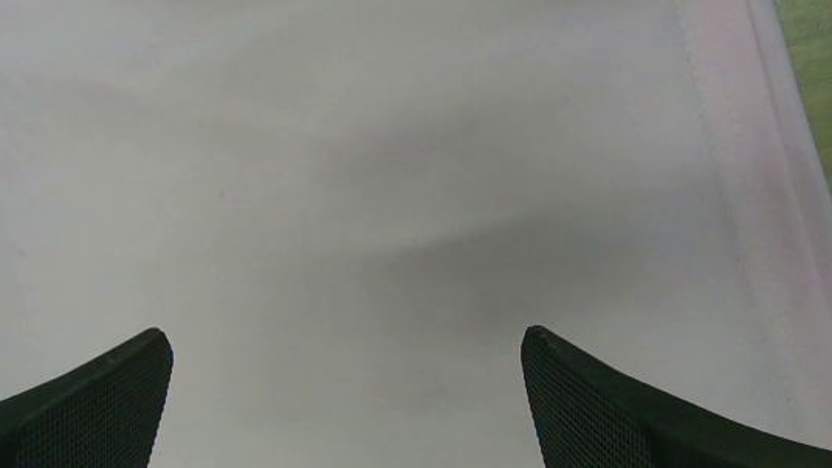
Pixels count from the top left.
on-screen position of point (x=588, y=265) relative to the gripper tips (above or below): above
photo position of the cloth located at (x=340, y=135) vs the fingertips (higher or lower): higher
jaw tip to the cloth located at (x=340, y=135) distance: 9 centimetres
